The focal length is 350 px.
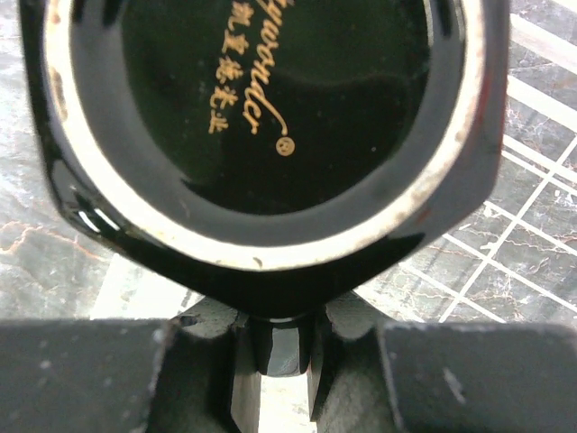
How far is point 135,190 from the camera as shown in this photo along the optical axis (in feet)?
0.226

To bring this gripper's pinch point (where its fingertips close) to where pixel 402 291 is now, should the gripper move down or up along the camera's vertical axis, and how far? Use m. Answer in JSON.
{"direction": "down", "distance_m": 0.037}

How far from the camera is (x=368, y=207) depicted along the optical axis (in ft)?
0.235

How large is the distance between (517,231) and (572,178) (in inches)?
1.79

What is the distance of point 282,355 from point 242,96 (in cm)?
6.5

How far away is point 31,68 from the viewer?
0.211 ft

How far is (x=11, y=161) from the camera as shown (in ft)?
0.955

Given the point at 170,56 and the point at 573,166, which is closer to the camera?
the point at 170,56

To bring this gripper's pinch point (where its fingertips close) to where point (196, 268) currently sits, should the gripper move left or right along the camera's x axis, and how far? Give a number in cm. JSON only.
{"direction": "left", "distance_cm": 1.7}

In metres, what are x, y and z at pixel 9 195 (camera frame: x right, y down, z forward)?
(-0.239, -0.019, 0.298)

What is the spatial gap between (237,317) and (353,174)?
0.133ft

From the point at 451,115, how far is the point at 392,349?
0.177ft

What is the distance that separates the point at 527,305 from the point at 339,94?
248 millimetres

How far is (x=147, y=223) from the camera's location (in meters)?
0.069

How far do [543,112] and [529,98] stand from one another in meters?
0.012

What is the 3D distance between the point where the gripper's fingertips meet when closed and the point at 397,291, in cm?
14.0

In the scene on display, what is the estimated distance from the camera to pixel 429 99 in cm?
7.0

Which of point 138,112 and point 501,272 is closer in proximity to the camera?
point 138,112

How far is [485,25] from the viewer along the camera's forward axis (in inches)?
2.57

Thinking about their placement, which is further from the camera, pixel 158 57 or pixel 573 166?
pixel 573 166

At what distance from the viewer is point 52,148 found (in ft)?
0.218

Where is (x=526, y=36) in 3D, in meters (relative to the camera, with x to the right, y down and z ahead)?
(0.144, -0.109, 0.210)

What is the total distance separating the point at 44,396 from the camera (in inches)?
1.18

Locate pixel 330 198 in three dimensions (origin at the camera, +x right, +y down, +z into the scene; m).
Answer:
(0.009, -0.004, 0.073)

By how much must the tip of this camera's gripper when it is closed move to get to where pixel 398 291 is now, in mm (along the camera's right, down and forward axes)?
(82, 37, 107)
